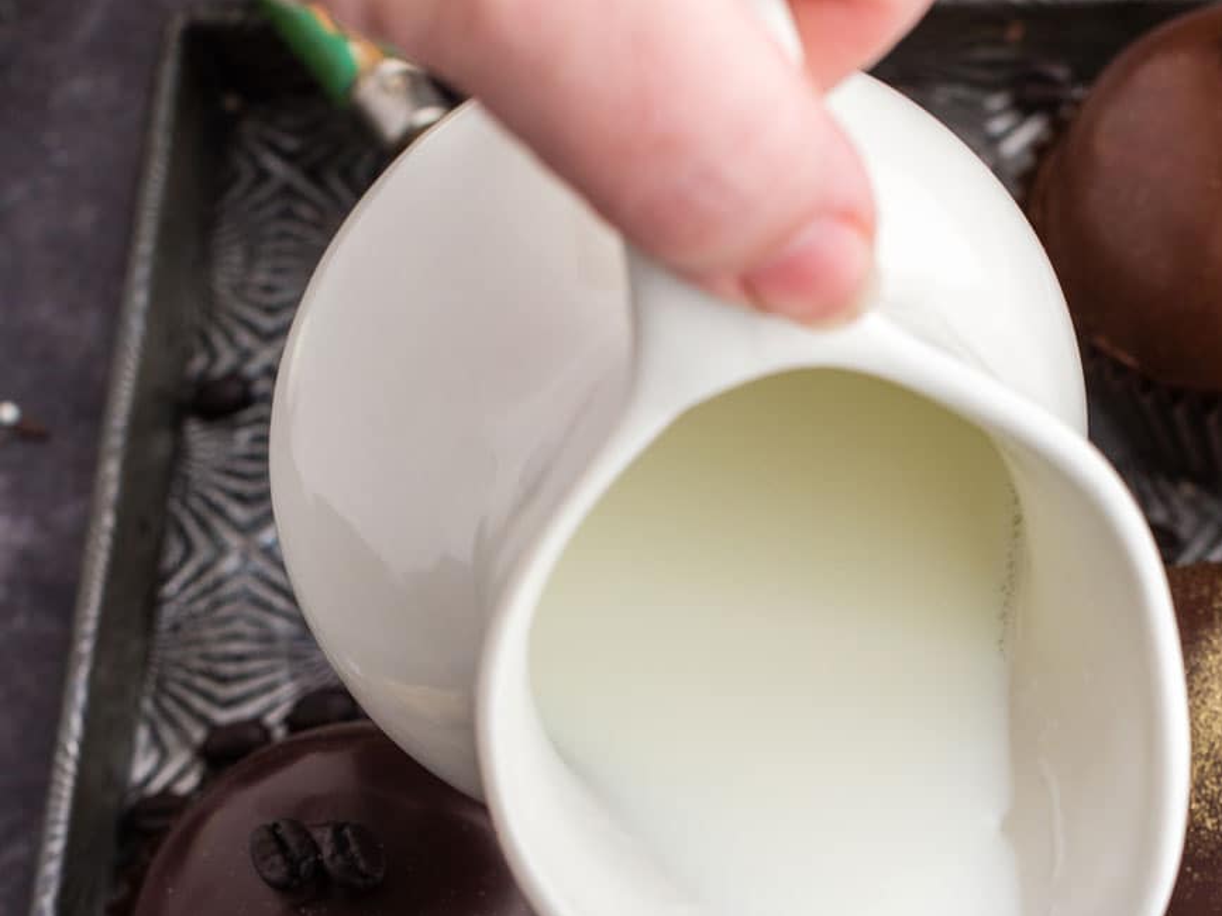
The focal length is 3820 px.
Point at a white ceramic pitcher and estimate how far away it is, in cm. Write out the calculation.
Position in the image: (567, 399)
Edges: (343, 237), (1164, 896)
Size in the image = √((1164 − 343)² + (896 − 237)²) = 1053 px
Real size ≈ 11.6 cm
Distance from the camera = focal length × real size ÷ size in the image = 3820 × 11.6 ÷ 1053 = 42.1 cm
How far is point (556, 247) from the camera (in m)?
0.414
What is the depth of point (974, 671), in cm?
44.4
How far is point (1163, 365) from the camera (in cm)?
59.7
